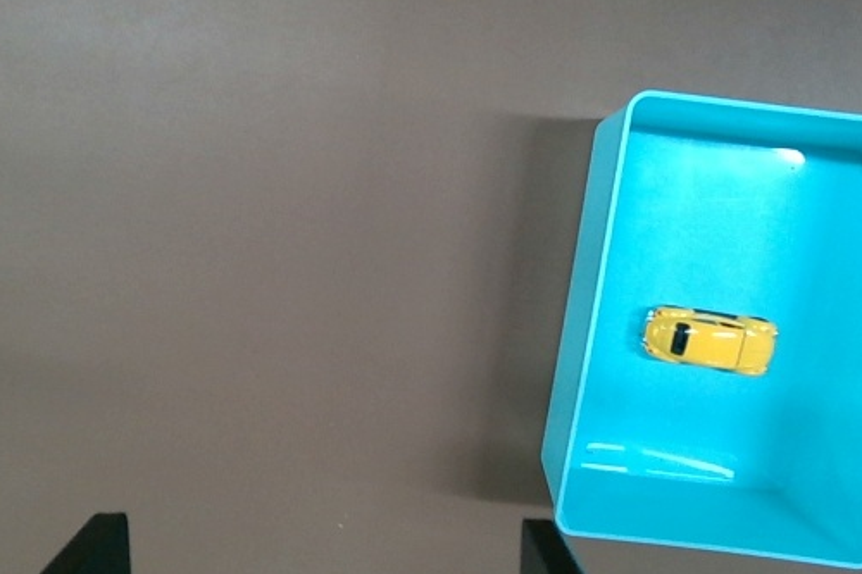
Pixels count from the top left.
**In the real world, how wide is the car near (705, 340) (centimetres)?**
around 4.4 cm

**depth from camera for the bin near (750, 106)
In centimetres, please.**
around 43.6 cm

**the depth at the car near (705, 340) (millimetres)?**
around 535 mm

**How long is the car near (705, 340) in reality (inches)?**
around 4.1 in

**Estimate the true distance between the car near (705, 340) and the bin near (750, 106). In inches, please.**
around 7.5 in

